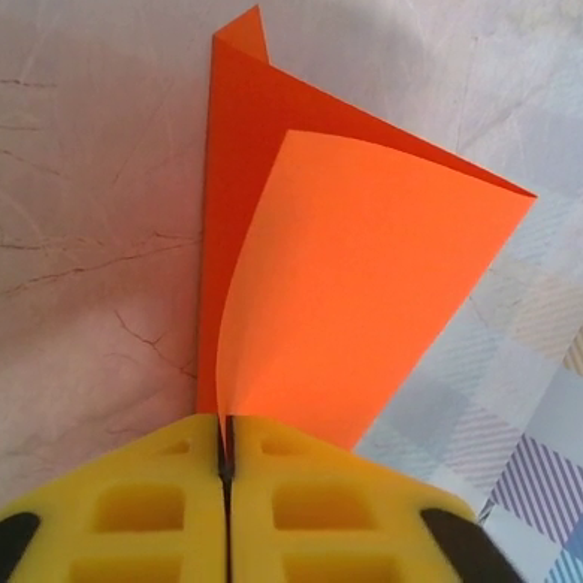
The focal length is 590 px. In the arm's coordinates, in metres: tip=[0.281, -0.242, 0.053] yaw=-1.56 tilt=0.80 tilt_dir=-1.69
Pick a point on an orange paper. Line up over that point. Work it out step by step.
Orange paper: pixel (352, 232)
Where the gripper would land: (94, 341)
Gap right in the picture ≈ 0.050 m
Gap up in the picture ≈ 0.012 m
Picture right, in the arm's axes = (cos(yaw), sin(yaw)) = (cos(-1.56), sin(-1.56)) = (0.011, -1.000)
Picture up, in the arm's axes = (-sin(yaw), cos(yaw)) = (1.000, 0.011)
Move = gap right × picture right + gap up × picture up = 0.050 × (0.011, -1.000) + 0.012 × (1.000, 0.011) = (0.013, -0.050) m
New position = tip + move = (0.281, -0.242) + (0.013, -0.050) = (0.294, -0.292) m
Distance to move = √(0.013² + (-0.050)²) = 0.052 m
Lined up before the move (within 0.02 m)? 0.052 ≥ 0.02, so no
